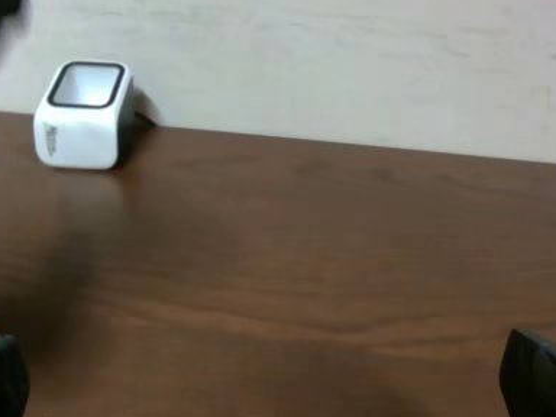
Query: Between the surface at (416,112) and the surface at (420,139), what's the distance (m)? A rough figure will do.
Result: about 0.04m
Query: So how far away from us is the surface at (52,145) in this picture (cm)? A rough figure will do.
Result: about 47cm
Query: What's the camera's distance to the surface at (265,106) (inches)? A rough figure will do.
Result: about 23in
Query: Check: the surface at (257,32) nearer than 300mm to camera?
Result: no
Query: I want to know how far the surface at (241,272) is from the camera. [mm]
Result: about 370mm
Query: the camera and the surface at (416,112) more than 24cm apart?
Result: yes
